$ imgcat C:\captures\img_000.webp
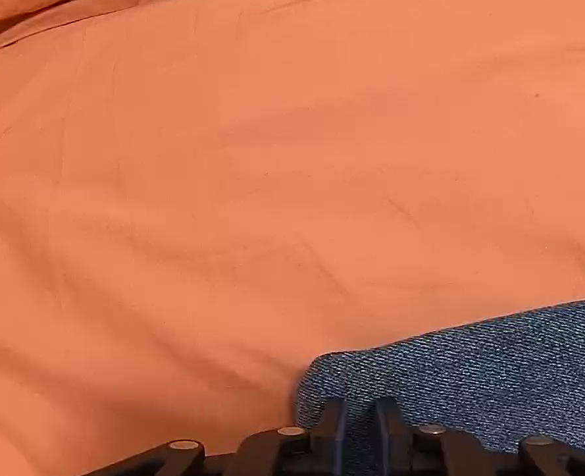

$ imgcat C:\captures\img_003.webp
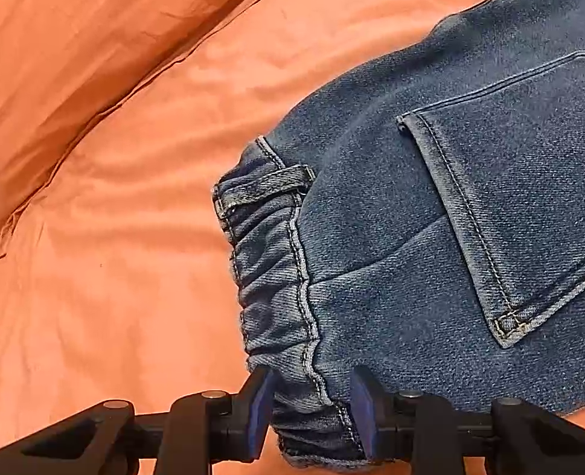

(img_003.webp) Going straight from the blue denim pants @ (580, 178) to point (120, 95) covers 55.7 cm.
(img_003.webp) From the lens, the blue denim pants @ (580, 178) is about 14.9 cm away.
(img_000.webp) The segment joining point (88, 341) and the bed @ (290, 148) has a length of 12.7 cm.
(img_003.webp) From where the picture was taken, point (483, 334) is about 14.2 cm away.
